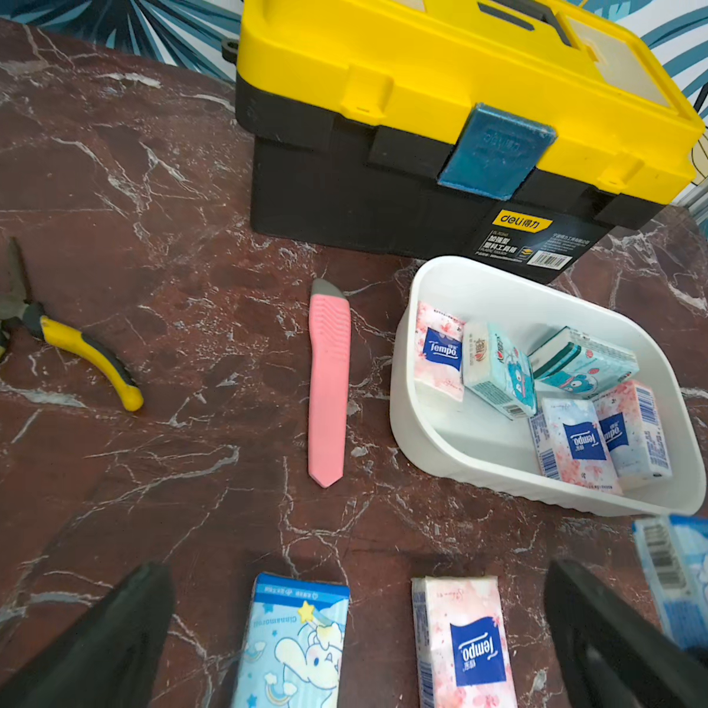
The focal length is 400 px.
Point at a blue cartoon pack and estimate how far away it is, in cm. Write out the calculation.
Pixel: (297, 618)
Edge pixels: (244, 640), (341, 654)
Apparent span = √((341 - 244)² + (654 - 640)²) = 98 px
Physical span ≈ 5.0 cm
Distance = focal length · physical span / apparent span = 400 · 5.0 / 98 = 20.4 cm
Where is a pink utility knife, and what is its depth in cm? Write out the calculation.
Pixel: (328, 318)
Edge pixels: (328, 486), (330, 283)
Apparent span = √((330 - 328)² + (486 - 283)²) = 203 px
Physical span ≈ 15.3 cm
Distance = focal length · physical span / apparent span = 400 · 15.3 / 203 = 30.1 cm
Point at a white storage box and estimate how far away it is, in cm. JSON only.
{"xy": [529, 305], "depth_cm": 35.2}
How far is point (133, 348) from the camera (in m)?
0.28
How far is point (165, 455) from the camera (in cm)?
25.1
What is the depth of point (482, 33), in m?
0.26
